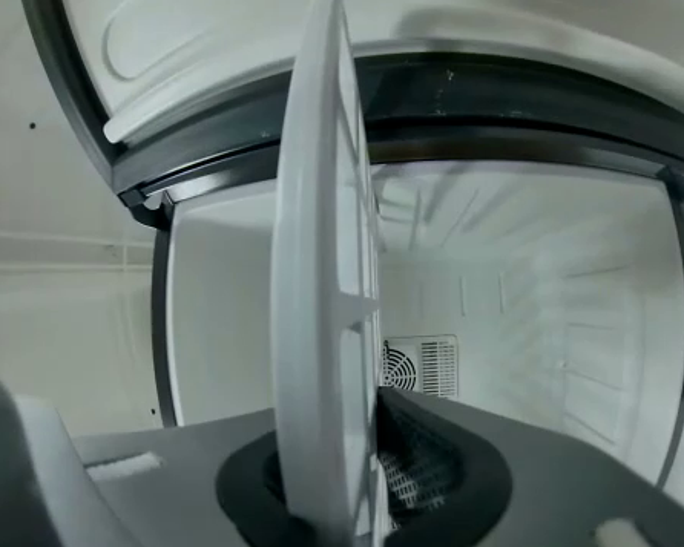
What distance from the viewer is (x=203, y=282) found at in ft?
0.536

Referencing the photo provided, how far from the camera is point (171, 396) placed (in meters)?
0.135

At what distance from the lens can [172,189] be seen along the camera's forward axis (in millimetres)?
139

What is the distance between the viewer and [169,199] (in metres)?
0.147

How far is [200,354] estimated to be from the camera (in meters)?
0.155

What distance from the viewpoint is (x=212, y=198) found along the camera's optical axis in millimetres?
155

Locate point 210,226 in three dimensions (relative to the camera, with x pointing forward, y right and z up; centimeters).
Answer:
(16.7, -10.0, 3.6)

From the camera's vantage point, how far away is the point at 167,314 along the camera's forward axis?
141mm

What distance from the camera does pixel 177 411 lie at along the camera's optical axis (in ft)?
0.435

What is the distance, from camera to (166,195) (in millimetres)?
143
